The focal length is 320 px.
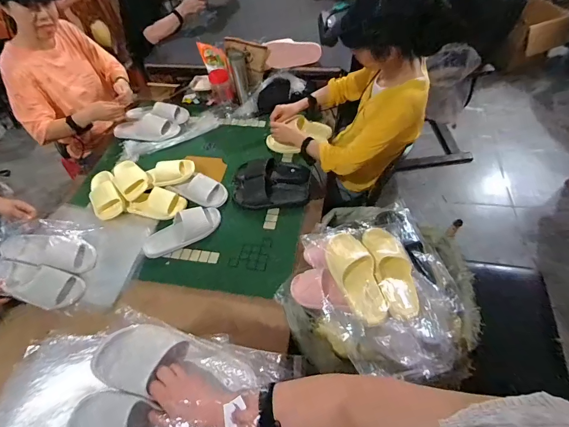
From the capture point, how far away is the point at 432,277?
36.62 inches

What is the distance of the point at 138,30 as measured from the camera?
1925mm

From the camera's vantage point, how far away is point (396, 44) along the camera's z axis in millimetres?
895

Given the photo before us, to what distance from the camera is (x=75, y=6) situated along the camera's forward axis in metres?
1.99

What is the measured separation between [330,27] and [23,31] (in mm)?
1138

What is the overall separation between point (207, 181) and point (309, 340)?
0.65 m

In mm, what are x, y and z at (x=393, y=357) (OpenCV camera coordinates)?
(253, 334, 741)

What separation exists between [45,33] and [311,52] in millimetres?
1089

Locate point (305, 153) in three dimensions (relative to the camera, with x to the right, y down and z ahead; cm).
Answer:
(7.6, -22.1, 118.1)

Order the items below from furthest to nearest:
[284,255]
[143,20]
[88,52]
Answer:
[143,20]
[88,52]
[284,255]

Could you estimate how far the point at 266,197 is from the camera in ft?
3.67

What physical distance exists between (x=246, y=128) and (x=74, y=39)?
0.82m

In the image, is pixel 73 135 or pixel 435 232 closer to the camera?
pixel 435 232

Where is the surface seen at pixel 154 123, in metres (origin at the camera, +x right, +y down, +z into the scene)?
(-0.574, -0.395, 1.402)

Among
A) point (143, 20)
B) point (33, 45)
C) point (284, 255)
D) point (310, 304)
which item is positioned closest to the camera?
point (310, 304)

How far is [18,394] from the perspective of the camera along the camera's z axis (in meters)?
0.57

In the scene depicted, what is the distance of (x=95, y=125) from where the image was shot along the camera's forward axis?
137.6 centimetres

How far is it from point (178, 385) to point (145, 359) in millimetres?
76

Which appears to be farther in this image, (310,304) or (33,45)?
(33,45)

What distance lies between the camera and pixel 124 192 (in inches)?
44.26

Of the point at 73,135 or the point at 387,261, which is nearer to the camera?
the point at 387,261

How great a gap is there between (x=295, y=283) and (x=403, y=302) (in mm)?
289

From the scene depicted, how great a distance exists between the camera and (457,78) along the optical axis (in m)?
1.68
